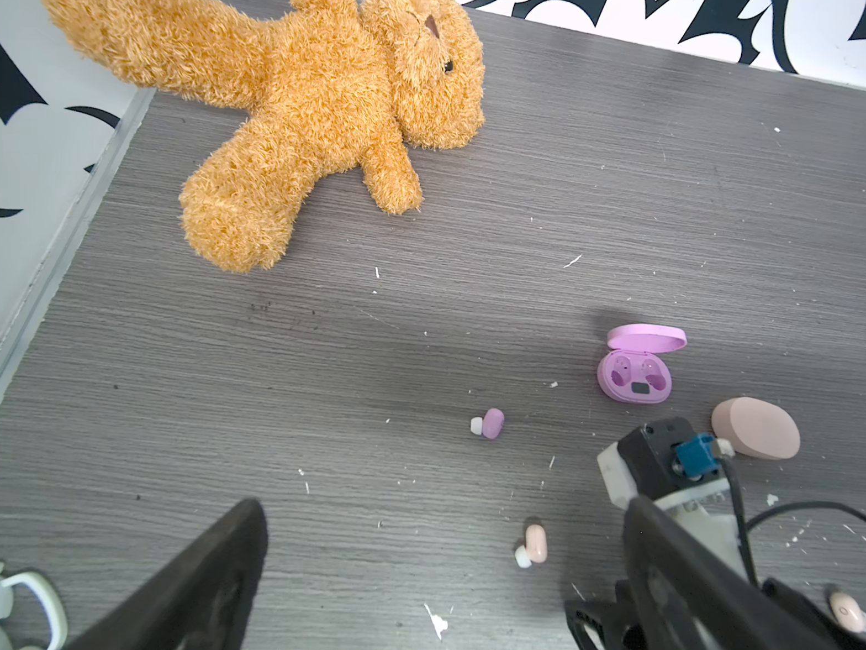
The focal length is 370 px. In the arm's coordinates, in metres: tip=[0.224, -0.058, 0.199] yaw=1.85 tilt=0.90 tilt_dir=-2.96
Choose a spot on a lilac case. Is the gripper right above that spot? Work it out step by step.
Lilac case: at (634, 377)
Going straight down, the gripper lands at: (405, 503)
Offset right in the picture ~ 0.184 m
Offset up in the picture ~ 0.087 m
Picture right, in the arm's axes = (cos(yaw), sin(yaw)) = (cos(1.85), sin(1.85)) = (-0.276, 0.961)
Picture up, in the arm's axes = (-sin(yaw), cos(yaw)) = (-0.961, -0.276)
Move = offset right * picture right + offset up * picture up = 0.184 * (-0.276, 0.961) + 0.087 * (-0.961, -0.276) = (-0.134, 0.153) m
Goal = tip + move = (0.224, -0.058) + (-0.134, 0.153) = (0.090, 0.095) m
Length of the move = sqrt((-0.134)**2 + 0.153**2) = 0.203 m
Lined up (within 0.02 m)? 0.203 >= 0.02, so no
